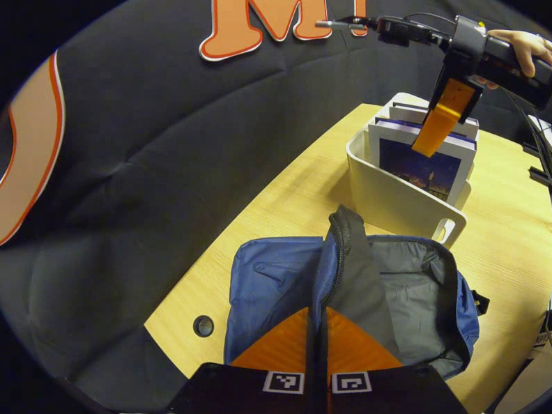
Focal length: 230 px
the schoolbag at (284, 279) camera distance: 32.3 centimetres.
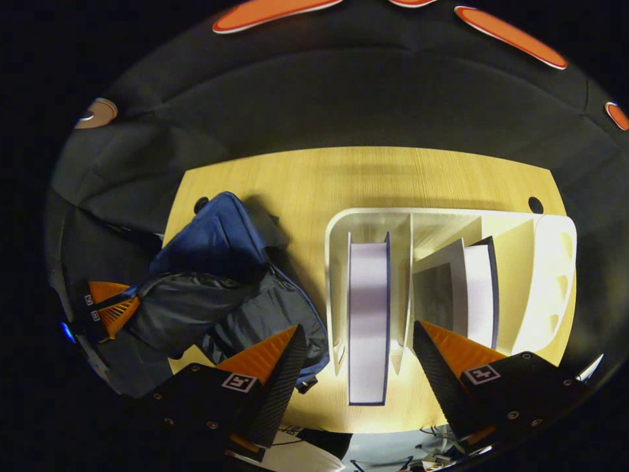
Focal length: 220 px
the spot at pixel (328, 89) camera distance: 21.6 centimetres.
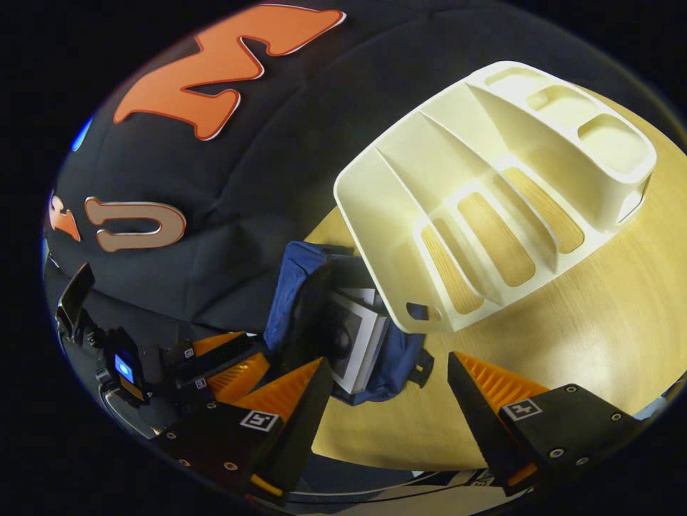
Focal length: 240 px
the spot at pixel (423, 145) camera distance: 25.7 centimetres.
